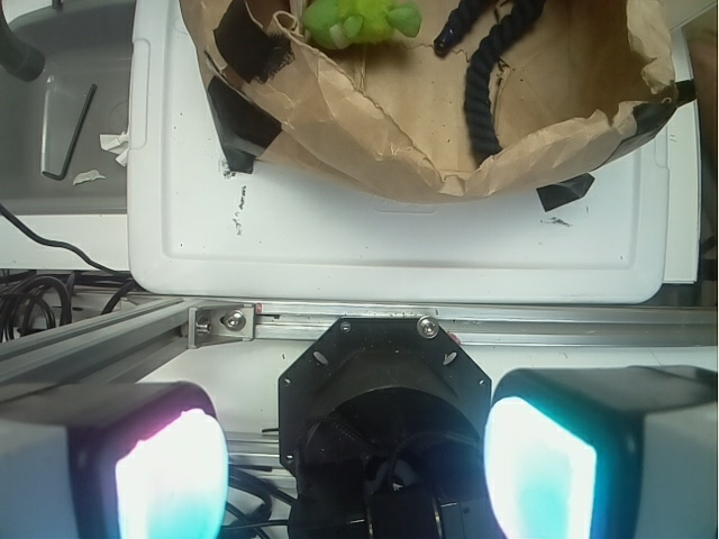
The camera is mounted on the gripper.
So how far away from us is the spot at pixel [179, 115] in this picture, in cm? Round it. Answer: Roughly 28 cm from the viewpoint.
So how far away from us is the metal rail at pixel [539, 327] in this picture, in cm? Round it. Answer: Roughly 28 cm from the viewpoint.
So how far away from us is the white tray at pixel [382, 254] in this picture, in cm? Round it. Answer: Roughly 28 cm from the viewpoint.
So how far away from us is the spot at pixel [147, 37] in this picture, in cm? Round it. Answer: Roughly 28 cm from the viewpoint.
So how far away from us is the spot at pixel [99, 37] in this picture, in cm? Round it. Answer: Roughly 29 cm from the viewpoint.
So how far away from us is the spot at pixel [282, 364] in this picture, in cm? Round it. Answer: Roughly 30 cm from the viewpoint.
